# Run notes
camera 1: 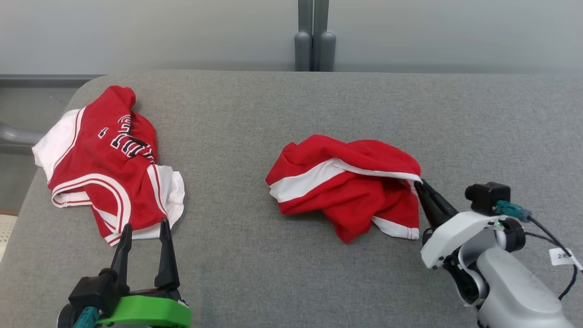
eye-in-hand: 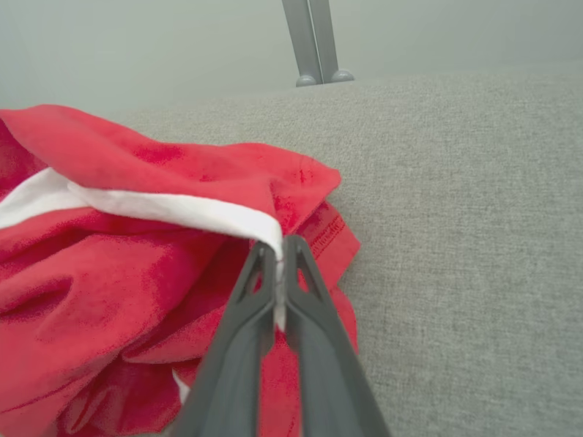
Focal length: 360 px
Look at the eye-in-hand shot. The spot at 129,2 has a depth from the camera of 64.0 cm.
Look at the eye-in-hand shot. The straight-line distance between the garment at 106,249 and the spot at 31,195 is 5.9 cm.
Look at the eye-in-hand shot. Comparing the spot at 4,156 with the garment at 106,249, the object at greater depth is the spot at 4,156.
